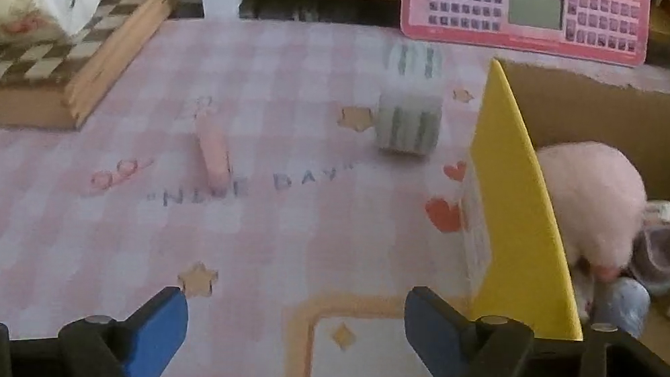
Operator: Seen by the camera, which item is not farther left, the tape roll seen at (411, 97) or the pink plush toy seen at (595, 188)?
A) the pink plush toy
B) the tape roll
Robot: A) the pink plush toy
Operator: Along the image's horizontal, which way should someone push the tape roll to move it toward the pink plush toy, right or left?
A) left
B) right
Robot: B) right
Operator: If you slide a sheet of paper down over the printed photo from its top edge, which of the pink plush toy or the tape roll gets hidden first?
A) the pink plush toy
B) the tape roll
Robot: B) the tape roll
